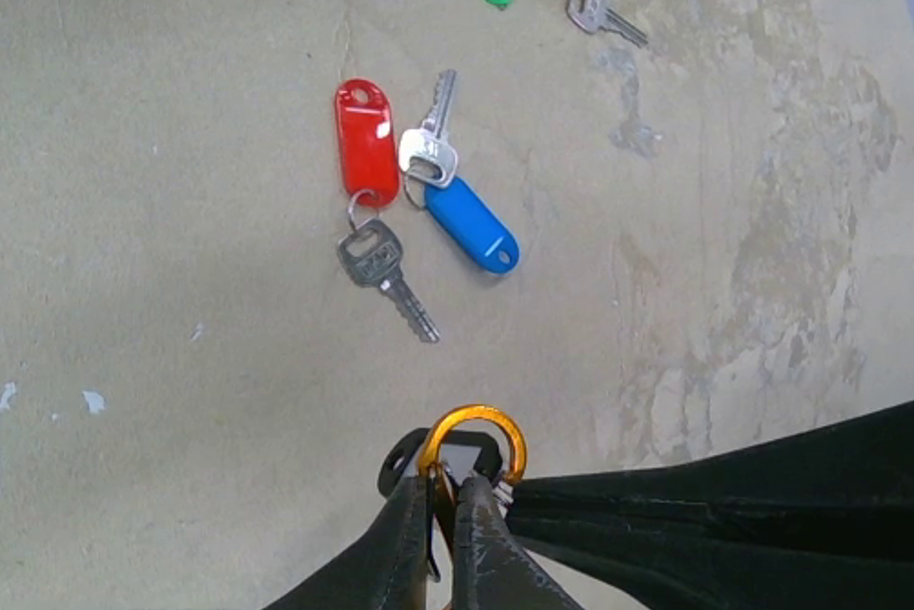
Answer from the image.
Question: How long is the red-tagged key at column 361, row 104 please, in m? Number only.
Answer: 0.05

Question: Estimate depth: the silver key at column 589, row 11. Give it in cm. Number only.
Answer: 34

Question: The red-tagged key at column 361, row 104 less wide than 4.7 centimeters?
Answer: Yes

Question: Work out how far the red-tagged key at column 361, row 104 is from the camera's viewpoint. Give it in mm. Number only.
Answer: 264

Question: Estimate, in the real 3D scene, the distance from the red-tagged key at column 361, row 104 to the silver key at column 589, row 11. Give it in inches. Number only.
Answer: 6

